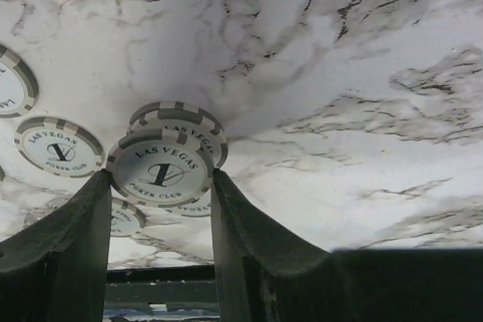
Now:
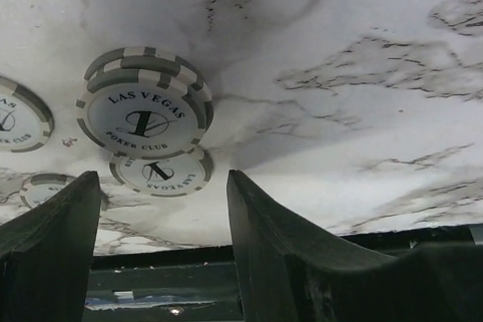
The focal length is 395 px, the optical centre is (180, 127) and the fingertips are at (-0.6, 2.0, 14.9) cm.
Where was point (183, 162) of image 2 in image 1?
[206, 187]
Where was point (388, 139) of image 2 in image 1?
[377, 173]
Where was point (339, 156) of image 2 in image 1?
[337, 187]
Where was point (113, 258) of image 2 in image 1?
[149, 271]
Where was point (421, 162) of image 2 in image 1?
[409, 192]
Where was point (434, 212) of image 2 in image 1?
[431, 237]
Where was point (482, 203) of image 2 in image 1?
[474, 230]
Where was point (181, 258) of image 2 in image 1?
[209, 273]
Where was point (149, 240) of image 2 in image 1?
[180, 255]
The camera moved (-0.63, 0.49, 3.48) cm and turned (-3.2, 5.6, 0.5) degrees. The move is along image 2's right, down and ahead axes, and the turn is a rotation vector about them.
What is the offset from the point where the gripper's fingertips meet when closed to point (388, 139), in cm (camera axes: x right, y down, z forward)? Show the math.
Match in image 1: (377, 173)
Lens distortion: small
With the camera's turn undone = (377, 173) rotated by (3.2, -5.6, -0.5) degrees = (330, 148)
Disparity in x = 330 - 388 = -58 px
Pixels from centre = 330 - 180 = 150 px
Depth = (focal length · move right - pixels from centre · move ahead) / disparity = (395 · (-0.63) - 150 · 3.48) / (-58) = (-248.85 - 522) / (-58) = -770.85 / (-58) = 13.3 cm
Right of the camera = (x - centre x) · depth / focal length = (388 - 180) · 13.3 / 395 = 7.0 cm
Down from the camera = (y - centre y) · depth / focal length = (139 - 127) · 13.3 / 395 = 0.4 cm
Offset = (right, down, depth) - fingertips = (7.0, 0.4, 13.3) - (-0.6, 2.0, 14.9) = (7.6, -1.6, -1.6) cm
Would closing now pinch that exact spot? no
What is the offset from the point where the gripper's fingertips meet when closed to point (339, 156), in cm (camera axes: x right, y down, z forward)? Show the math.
Match in image 1: (337, 187)
Lens distortion: small
With the camera's turn undone = (337, 187) rotated by (3.2, -5.6, -0.5) degrees = (293, 162)
Disparity in x = 293 - 339 = -46 px
Pixels from centre = 293 - 180 = 113 px
Depth = (focal length · move right - pixels from centre · move ahead) / disparity = (395 · (-0.63) - 113 · 3.48) / (-46) = (-248.85 - 393.24) / (-46) = -642.09 / (-46) = 14.0 cm
Right of the camera = (x - centre x) · depth / focal length = (339 - 180) · 14.0 / 395 = 5.6 cm
Down from the camera = (y - centre y) · depth / focal length = (156 - 127) · 14.0 / 395 = 1.0 cm
Offset = (right, down, depth) - fingertips = (5.6, 1.0, 14.0) - (-0.6, 2.0, 14.9) = (6.2, -1.0, -0.9) cm
Would closing now pinch that exact spot? no
